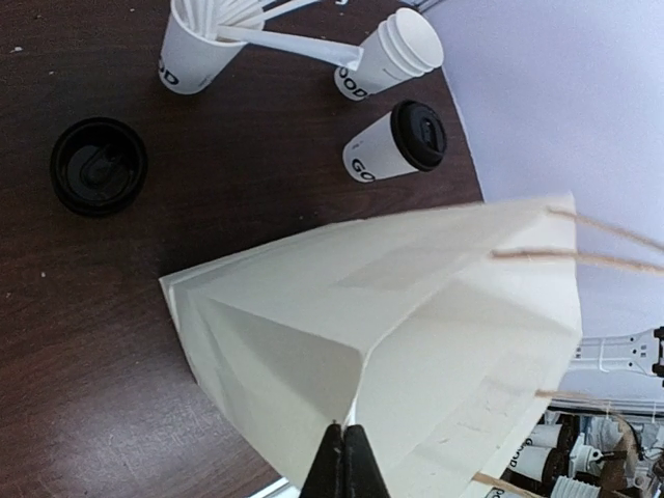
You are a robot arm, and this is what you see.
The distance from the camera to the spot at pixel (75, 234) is 9.8 inches.
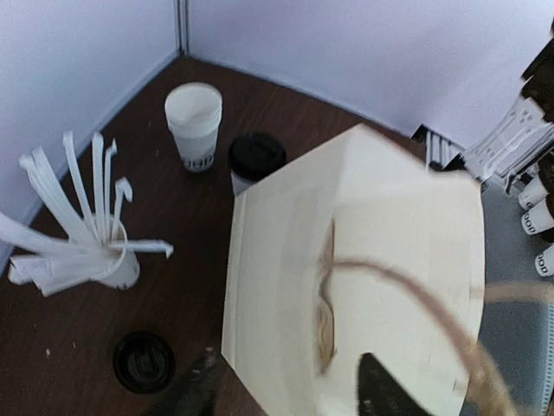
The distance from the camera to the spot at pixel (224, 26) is 25.1 inches.
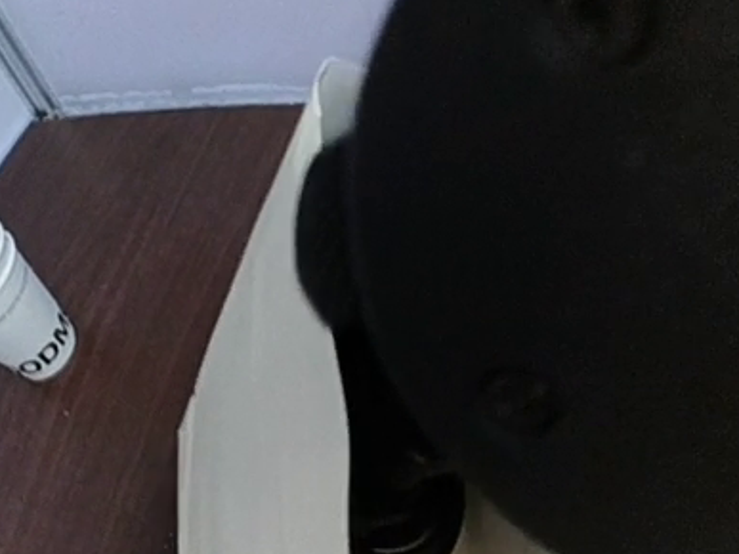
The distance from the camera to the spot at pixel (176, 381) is 18.1 inches.
